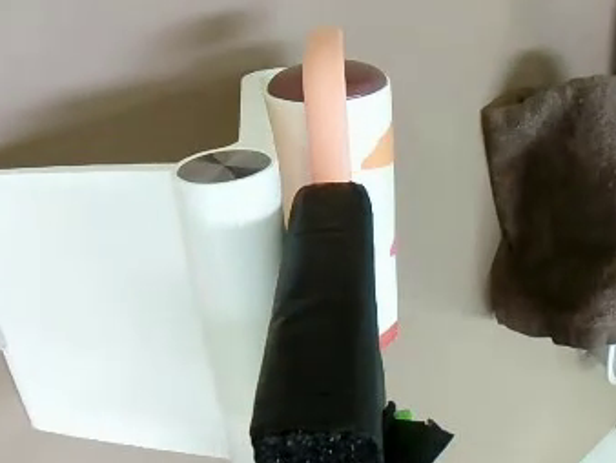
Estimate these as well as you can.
Looking at this photo, what's the depth of the point at column 287, row 104? A rough figure will do. Tell me briefly. -> It's roughly 18 centimeters from the lens.
Where along the depth axis is the point at column 525, row 398, counting from the camera? A rough figure will do. Tell me briefly. -> That's 50 centimeters.
how far apart the point at column 208, row 230 and the point at column 525, row 398
A rough figure will do. Tell me briefly. -> Somewhere around 42 centimeters.
